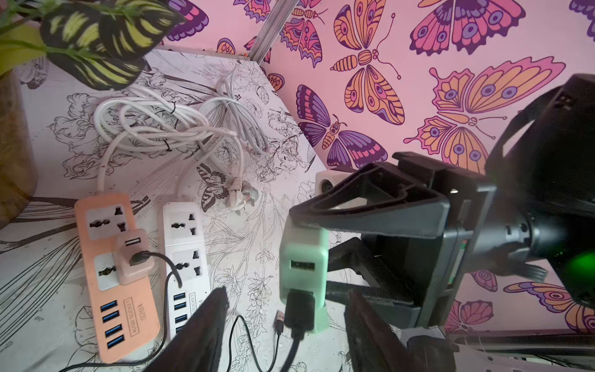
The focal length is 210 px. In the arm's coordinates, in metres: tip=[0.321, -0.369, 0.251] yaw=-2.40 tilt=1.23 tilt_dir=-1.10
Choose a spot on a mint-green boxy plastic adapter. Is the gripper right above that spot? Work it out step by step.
Mint-green boxy plastic adapter: at (304, 242)
Where the gripper would land: (165, 336)
Gap right in the image ~ 0.005 m
Gap up in the image ~ 0.024 m
Image right, in the arm's axes = (cos(yaw), sin(yaw)) = (cos(-2.40), sin(-2.40)) = (-0.737, -0.675)
Image up, in the arm's axes = (-sin(yaw), cos(yaw)) = (0.675, -0.737)
Move = gap right * image right + gap up * image up = 0.005 * (-0.737, -0.675) + 0.024 * (0.675, -0.737) = (0.013, -0.021) m
Target = tip + move = (0.321, -0.369) + (0.013, -0.021) = (0.334, -0.390) m
Length of the move = sqrt(0.013**2 + (-0.021)**2) = 0.025 m
Lined up (within 0.02 m)? 0.025 >= 0.02, so no
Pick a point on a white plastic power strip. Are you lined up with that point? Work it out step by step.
White plastic power strip: at (180, 228)
Where the gripper would land: (165, 336)
Gap right in the image ~ -0.026 m, ignoring height (the point only appears right of the landing spot because of the viewpoint)
Gap up in the image ~ 0.109 m
Image right, in the arm's axes = (cos(yaw), sin(yaw)) = (cos(-2.40), sin(-2.40)) = (-0.737, -0.675)
Image up, in the arm's axes = (-sin(yaw), cos(yaw)) = (0.675, -0.737)
Move = gap right * image right + gap up * image up = -0.026 * (-0.737, -0.675) + 0.109 * (0.675, -0.737) = (0.093, -0.063) m
Target = tip + move = (0.321, -0.369) + (0.093, -0.063) = (0.414, -0.432) m
Length of the move = sqrt(0.093**2 + (-0.063)**2) = 0.112 m
Lined up (within 0.02 m)? 0.112 >= 0.02, so no
